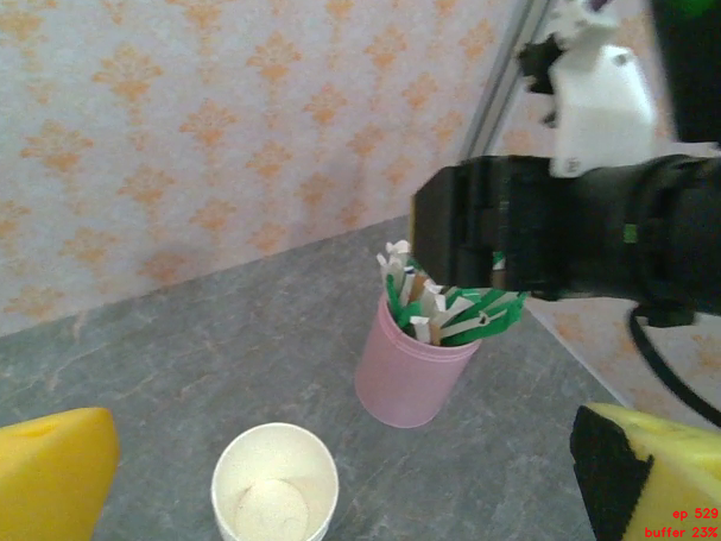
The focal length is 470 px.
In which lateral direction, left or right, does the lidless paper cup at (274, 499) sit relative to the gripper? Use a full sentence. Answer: The lidless paper cup at (274, 499) lies to the gripper's left.
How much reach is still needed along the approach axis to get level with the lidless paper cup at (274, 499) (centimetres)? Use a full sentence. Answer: Along the tool axis, the lidless paper cup at (274, 499) sits beyond the tool tip by 19.7 cm.
